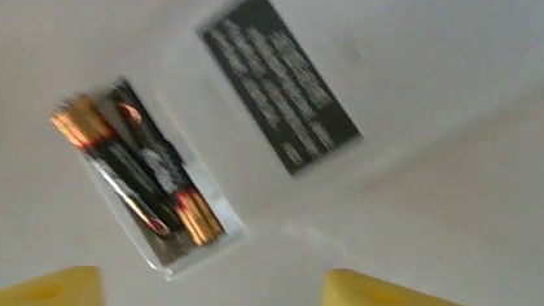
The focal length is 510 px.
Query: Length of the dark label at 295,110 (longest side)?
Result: I'd put the dark label at 295,110 at 35 mm.
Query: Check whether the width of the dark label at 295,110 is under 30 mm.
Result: Yes.
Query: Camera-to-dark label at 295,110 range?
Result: I'd say 103 mm.
